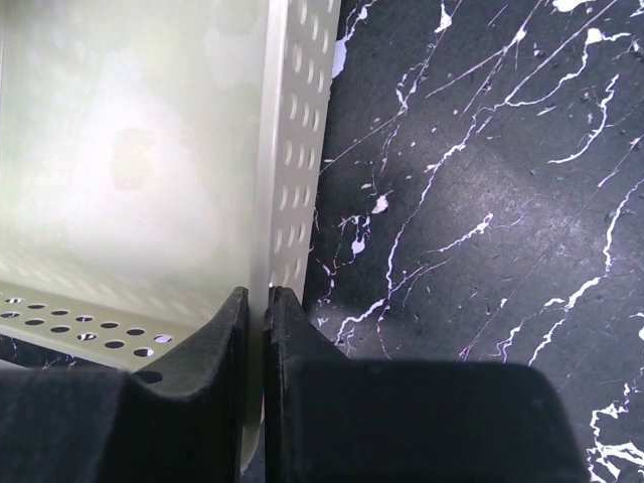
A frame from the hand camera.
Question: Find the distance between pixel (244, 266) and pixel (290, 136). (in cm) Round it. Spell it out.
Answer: nine centimetres

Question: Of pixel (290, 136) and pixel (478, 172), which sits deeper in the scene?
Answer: pixel (478, 172)

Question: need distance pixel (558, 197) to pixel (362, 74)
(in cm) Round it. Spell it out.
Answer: ten centimetres

